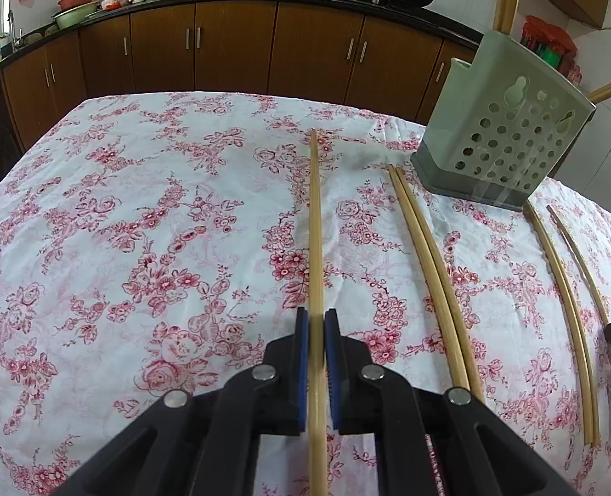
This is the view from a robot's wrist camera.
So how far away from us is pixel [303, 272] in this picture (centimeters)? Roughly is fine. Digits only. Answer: 15
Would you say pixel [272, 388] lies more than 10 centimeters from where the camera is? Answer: no
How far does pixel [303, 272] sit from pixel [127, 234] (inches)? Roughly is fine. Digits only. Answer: 4
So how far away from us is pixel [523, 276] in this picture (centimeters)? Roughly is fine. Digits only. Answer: 17
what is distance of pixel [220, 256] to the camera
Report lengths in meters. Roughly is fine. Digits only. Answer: 0.14
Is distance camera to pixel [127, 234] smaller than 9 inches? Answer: yes
